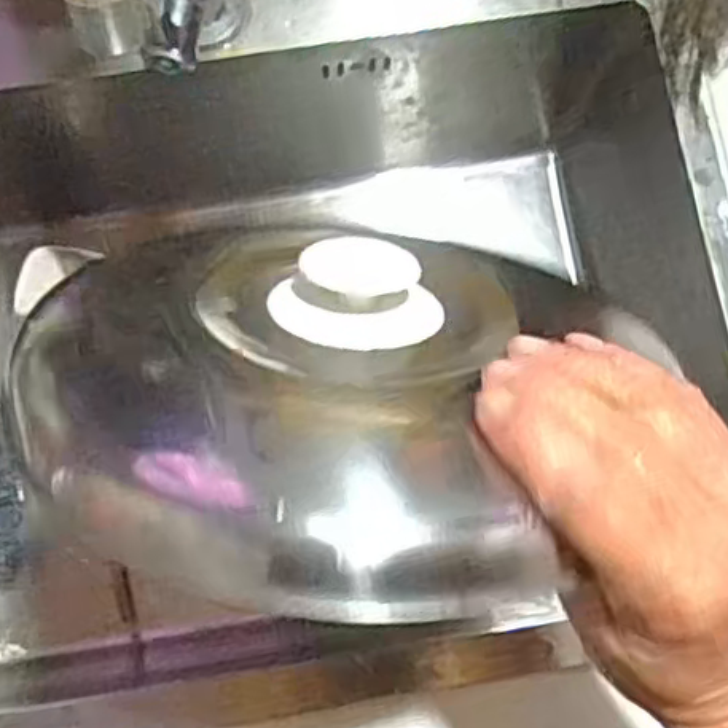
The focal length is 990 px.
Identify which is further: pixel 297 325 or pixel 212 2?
pixel 212 2

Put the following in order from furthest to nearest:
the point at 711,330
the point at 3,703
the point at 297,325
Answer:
the point at 3,703 > the point at 711,330 > the point at 297,325

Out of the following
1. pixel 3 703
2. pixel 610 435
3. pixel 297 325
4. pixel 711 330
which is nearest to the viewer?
pixel 610 435

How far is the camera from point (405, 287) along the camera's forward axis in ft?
1.25

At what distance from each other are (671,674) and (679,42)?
39.3cm

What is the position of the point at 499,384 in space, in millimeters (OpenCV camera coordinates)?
(43, 7, 316)

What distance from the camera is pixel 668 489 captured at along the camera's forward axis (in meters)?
0.30

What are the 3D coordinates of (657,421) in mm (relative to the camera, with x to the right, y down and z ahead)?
(91, 18, 310)

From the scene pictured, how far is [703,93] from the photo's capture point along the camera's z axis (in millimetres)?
563

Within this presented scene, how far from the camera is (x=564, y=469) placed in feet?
0.94

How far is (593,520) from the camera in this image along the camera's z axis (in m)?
0.28

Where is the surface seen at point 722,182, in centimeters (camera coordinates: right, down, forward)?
(19.9, -10.1, 55.1)

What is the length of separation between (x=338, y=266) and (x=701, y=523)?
0.520 feet

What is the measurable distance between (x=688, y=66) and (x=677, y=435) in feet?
1.08

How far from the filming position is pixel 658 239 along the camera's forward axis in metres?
0.59

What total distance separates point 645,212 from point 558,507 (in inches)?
14.30

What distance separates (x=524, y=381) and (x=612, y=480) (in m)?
0.04

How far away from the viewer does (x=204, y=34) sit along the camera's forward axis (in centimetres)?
55.6

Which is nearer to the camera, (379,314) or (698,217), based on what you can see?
(379,314)

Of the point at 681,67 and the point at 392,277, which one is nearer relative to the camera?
the point at 392,277

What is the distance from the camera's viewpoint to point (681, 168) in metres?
0.56

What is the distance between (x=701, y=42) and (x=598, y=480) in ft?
1.23

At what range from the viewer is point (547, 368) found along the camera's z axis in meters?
0.32
